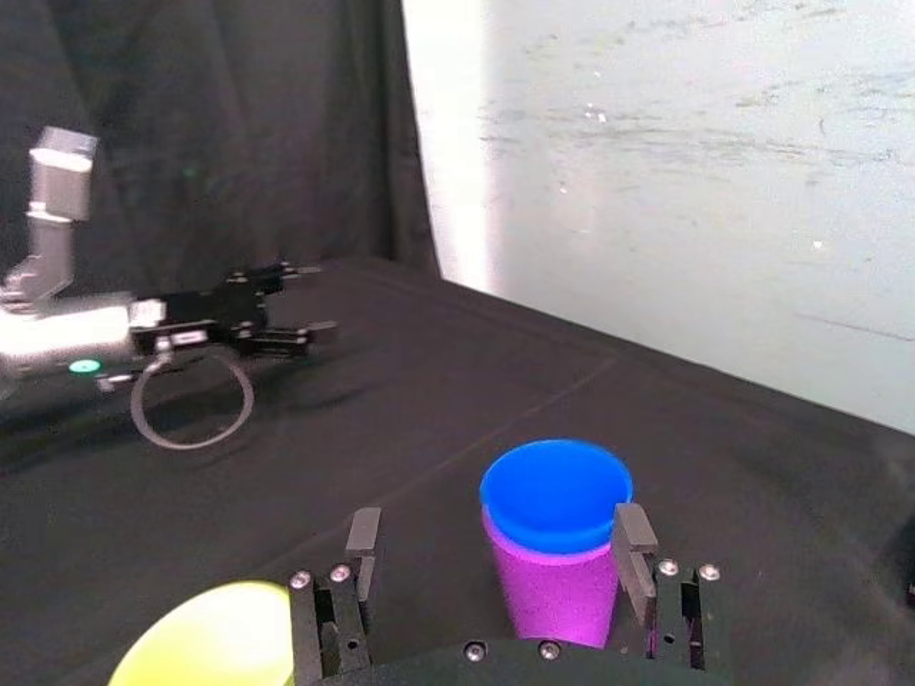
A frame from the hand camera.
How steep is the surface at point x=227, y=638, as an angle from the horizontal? around 75°
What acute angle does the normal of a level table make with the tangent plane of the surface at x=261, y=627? around 15°
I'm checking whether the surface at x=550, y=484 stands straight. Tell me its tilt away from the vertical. around 10°
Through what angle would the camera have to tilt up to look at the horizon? around 25°
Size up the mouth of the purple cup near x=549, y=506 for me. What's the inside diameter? around 6 centimeters
